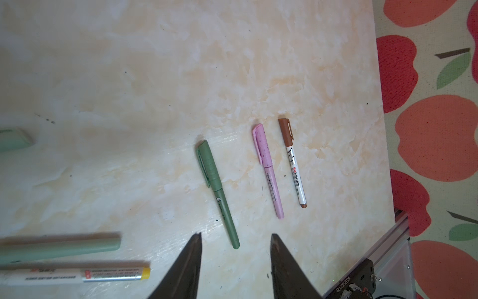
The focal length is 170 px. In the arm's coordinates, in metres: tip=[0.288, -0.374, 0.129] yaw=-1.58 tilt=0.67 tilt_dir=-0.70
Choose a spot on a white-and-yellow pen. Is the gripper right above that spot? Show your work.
White-and-yellow pen: pixel (77, 275)
Where the gripper would land: (189, 195)
Gap right in the image ≈ -0.098 m
Gap up in the image ≈ -0.052 m
Image right, in the arm's axes = (cos(yaw), sin(yaw)) = (cos(-1.58), sin(-1.58)) = (-0.009, -1.000)
Image up, in the arm's axes = (-sin(yaw), cos(yaw)) = (1.000, -0.009)
Move = gap right · image right + gap up · image up = -0.098 · (-0.009, -1.000) + (-0.052) · (1.000, -0.009) = (-0.051, 0.098) m
Target = tip + move = (0.288, -0.374) + (-0.051, 0.098) = (0.237, -0.276) m
Length of the move = √((-0.051)² + 0.098²) = 0.110 m
Lined up (within 0.02 m)? 0.110 ≥ 0.02, so no
